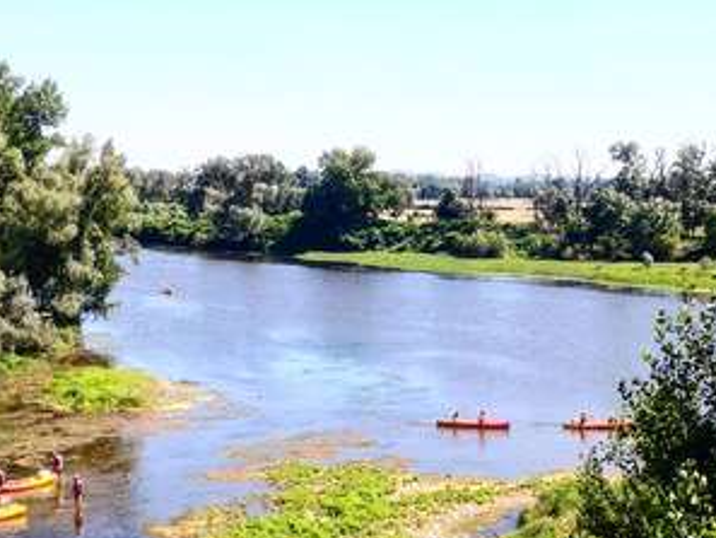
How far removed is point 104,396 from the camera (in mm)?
76048

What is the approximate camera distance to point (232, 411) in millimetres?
76210

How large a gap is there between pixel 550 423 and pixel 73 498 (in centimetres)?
3364

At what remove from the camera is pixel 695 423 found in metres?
22.0

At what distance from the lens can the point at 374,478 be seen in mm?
59123

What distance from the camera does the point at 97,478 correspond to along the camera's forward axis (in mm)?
58609

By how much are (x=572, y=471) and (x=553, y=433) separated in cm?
1066

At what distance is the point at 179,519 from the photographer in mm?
51666

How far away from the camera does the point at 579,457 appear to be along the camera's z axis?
6641cm

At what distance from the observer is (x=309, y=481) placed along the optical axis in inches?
2299

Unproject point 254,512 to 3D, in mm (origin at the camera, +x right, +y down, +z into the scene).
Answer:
(-4730, 11119, 52665)

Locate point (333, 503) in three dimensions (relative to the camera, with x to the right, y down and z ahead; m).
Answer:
(-1.12, 10.90, 53.76)

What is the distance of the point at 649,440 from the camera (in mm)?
21744

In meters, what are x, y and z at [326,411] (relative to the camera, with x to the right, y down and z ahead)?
(-2.09, 9.51, 77.37)

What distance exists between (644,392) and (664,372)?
29.3 inches
